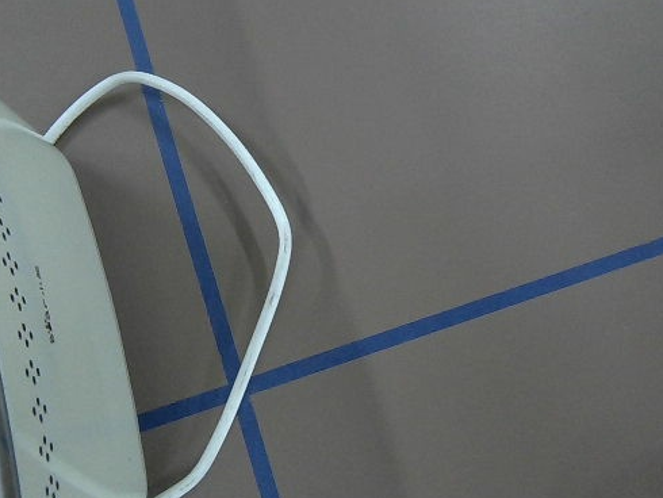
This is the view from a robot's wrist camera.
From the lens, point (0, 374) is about 8.1in away.
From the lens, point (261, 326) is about 14.2in away.
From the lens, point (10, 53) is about 15.8in away.
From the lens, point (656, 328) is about 15.4in away.
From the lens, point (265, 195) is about 14.4in away.
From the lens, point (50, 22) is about 15.9in away.
